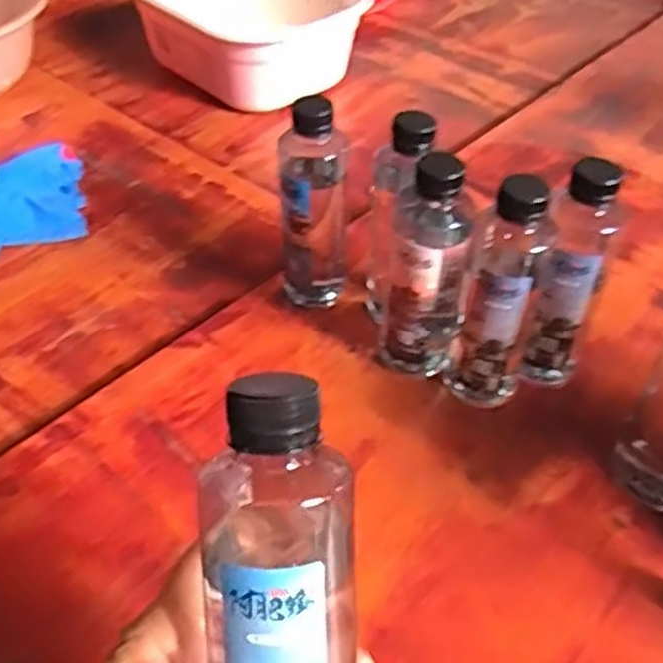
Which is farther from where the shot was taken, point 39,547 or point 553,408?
point 553,408

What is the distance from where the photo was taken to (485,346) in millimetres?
535

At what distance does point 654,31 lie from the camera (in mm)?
1094

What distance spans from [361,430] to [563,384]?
0.162 metres

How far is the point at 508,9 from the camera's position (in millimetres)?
1188

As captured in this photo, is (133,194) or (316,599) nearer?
(316,599)

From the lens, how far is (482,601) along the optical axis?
47.2cm

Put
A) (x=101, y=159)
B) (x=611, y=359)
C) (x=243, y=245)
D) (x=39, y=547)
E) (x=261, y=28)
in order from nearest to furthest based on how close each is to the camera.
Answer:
(x=39, y=547) < (x=611, y=359) < (x=243, y=245) < (x=101, y=159) < (x=261, y=28)

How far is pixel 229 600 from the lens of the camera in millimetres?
256

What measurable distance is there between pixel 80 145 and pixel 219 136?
157mm

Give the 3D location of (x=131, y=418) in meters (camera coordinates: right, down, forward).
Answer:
(-0.145, 0.063, 0.562)

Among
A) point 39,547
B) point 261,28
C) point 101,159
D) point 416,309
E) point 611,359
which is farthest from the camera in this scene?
point 261,28

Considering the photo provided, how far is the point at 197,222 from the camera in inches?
30.18

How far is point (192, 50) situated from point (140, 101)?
0.323 feet

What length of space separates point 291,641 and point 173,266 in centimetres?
50.5

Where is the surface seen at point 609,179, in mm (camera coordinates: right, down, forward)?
(176, -97, 490)

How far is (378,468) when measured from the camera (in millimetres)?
537

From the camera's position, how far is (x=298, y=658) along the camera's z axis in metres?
0.259

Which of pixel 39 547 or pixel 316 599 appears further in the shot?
pixel 39 547

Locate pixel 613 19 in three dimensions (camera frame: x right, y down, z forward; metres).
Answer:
(0.424, -0.469, 1.147)

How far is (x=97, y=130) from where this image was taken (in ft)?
2.922

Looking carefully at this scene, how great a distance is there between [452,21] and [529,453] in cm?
81.7

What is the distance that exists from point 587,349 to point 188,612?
0.429m
